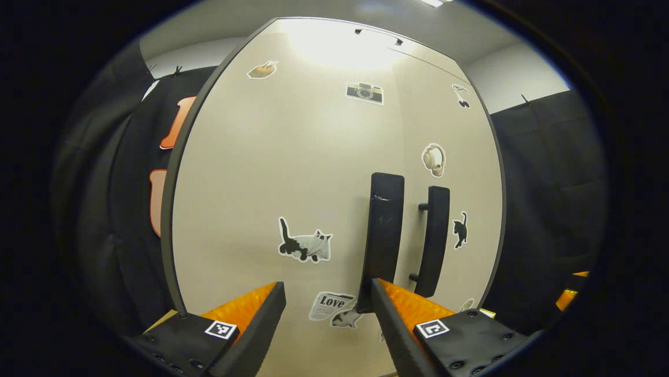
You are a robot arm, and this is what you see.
Q: Does the point at (485, 169) or the point at (229, 94) sit farther from the camera? Reply in plain English.
A: The point at (485, 169) is further.
Q: Which of these is closer to the viewer: the point at (355, 60) or the point at (386, 282)? Reply in plain English.
A: Looks like the point at (386, 282).
Q: Checking: how far is the point at (273, 167) from my camera right now? Reply in plain English.
A: About 177mm.
Q: What depth does the camera see the point at (332, 166) at? Reply in plain English.
A: Looks like 187mm.
Q: Please report the distance between the lens and the point at (190, 252). Reply in plain English.
A: The depth is 143mm.
